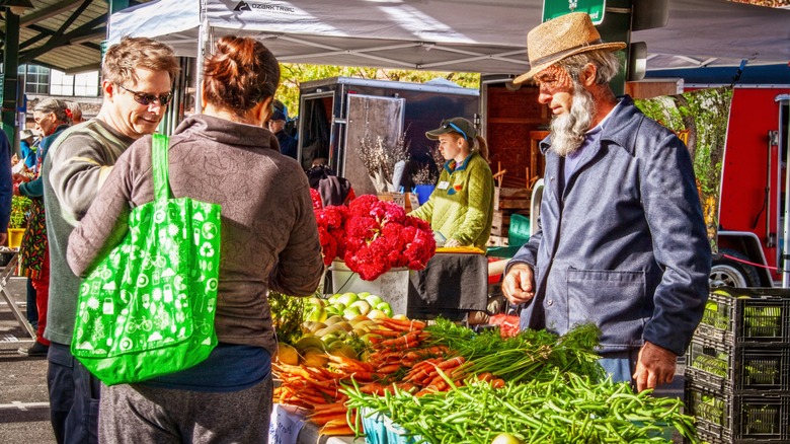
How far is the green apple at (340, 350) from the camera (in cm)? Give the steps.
Edges: (327, 348), (357, 353)
Physical size: about 12.5 cm
Size in the image = sqrt((357 - 327)^2 + (353 - 348)^2) = 30 px
Focal length: about 940 px
Depth = focal length * physical size / size in the image = 940 * 12.5 / 30 = 391.7 cm
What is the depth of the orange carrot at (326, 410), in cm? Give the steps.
Edges: (311, 411), (346, 407)
Physical size: about 11.8 cm
Size in the image = sqrt((346 - 311)^2 + (411 - 407)^2) = 35 px
Depth = focal length * physical size / size in the image = 940 * 11.8 / 35 = 316.9 cm
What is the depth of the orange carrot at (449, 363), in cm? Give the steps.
Edges: (435, 368), (465, 359)
Physical size: about 10.9 cm
Size in the image = sqrt((465 - 435)^2 + (368 - 359)^2) = 31 px
Depth = focal length * physical size / size in the image = 940 * 10.9 / 31 = 330.5 cm
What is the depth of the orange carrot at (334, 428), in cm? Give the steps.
Edges: (319, 432), (353, 432)
Physical size: about 11.1 cm
Size in the image = 353 - 319 = 34 px
Depth = focal length * physical size / size in the image = 940 * 11.1 / 34 = 306.9 cm
